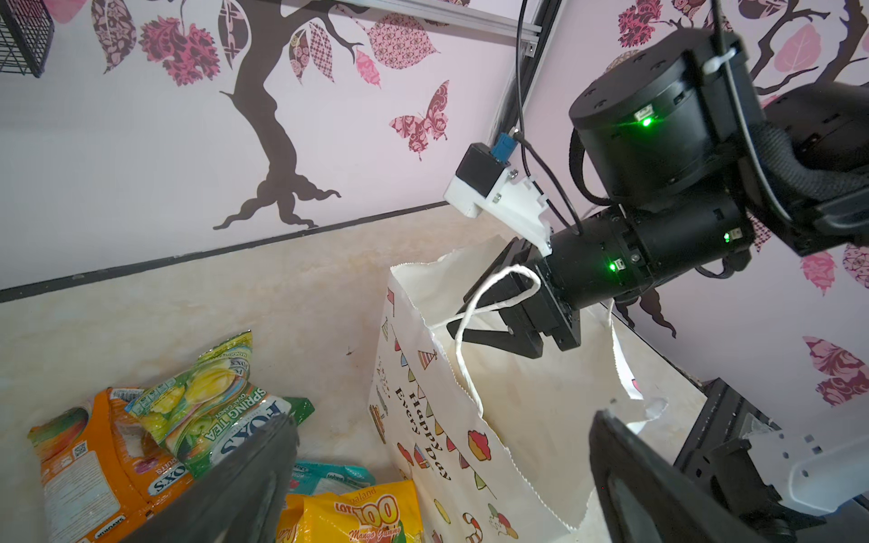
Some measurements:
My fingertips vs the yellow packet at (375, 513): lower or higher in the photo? Higher.
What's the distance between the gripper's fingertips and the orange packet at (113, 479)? 40.8 cm.
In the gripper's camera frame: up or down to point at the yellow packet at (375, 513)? Down.
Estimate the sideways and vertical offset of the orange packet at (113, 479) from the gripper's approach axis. Left 31.7 cm, down 22.7 cm.
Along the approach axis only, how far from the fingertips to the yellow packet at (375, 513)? 10.0 cm.
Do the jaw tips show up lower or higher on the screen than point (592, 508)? Higher.
